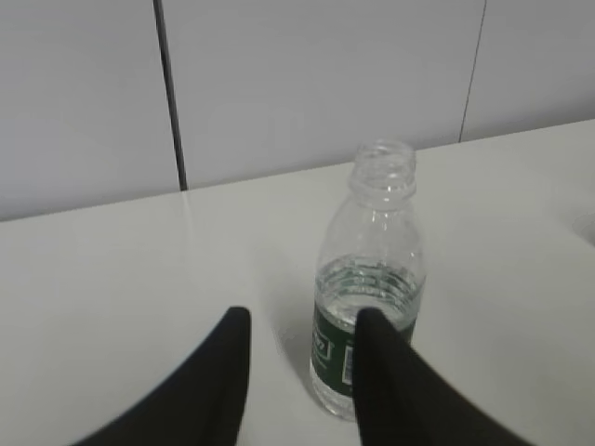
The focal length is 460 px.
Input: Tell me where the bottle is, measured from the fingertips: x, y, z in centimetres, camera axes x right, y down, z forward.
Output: 3.5, -0.5, 11.6
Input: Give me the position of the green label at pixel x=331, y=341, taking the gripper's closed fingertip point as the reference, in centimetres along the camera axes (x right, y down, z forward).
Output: 1.6, 4.1, 12.7
